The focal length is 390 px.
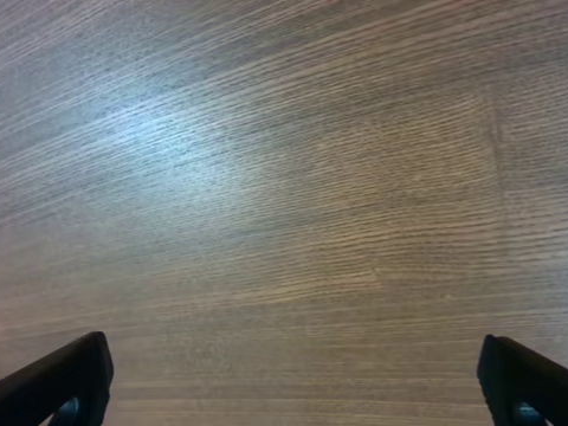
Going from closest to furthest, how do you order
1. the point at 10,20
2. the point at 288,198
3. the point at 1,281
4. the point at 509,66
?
1. the point at 509,66
2. the point at 288,198
3. the point at 10,20
4. the point at 1,281

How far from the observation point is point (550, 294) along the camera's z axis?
0.668ft

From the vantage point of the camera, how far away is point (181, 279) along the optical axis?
0.29m

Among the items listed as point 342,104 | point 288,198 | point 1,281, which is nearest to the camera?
point 342,104

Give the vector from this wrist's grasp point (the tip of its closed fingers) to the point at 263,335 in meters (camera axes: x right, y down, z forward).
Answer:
(-0.019, 0.054, 0.184)

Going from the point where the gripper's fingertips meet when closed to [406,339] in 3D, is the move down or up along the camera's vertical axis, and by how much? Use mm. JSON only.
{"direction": "down", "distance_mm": 46}

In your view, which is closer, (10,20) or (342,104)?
(342,104)

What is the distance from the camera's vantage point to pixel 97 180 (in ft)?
0.92

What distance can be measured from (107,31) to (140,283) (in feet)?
0.58

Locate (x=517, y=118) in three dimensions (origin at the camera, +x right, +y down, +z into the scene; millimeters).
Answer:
(116, -46, 182)

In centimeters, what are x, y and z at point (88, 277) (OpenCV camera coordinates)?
(-15.8, 5.2, 31.9)

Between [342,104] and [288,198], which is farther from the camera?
[288,198]

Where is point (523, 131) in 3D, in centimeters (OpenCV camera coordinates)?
(11.9, -4.0, 18.3)

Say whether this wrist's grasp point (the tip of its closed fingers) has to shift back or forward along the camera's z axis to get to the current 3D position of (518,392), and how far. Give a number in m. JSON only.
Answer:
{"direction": "back", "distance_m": 0.017}

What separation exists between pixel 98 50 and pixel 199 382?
0.26 meters

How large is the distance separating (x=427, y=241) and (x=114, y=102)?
0.22 m

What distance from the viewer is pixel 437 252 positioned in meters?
0.22

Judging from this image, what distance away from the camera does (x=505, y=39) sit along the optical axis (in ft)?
0.57

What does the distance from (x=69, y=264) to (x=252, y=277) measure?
6.42 inches

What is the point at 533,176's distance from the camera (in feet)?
0.62

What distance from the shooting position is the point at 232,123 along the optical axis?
0.23 m

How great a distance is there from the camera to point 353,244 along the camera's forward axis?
0.765 feet

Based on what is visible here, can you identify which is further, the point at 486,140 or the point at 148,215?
the point at 148,215

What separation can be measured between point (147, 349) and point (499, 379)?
298 mm

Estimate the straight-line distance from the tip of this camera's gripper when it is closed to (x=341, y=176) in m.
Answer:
0.14

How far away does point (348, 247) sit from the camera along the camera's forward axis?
0.770ft

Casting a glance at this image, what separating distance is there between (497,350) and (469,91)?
5.61 inches
